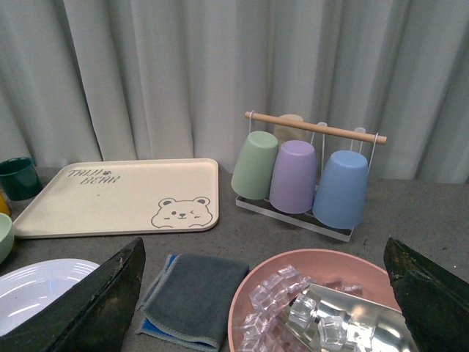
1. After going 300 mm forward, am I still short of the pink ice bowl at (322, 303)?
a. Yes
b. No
b.
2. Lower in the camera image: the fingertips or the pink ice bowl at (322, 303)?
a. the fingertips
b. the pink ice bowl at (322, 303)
b.
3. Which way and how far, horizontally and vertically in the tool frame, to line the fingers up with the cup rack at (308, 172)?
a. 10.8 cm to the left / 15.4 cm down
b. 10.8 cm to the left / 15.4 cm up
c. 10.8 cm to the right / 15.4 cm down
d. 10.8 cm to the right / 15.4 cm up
c.
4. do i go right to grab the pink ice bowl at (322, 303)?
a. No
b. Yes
b.
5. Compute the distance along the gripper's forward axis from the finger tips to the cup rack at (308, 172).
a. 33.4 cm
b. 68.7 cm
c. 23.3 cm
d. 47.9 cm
a.
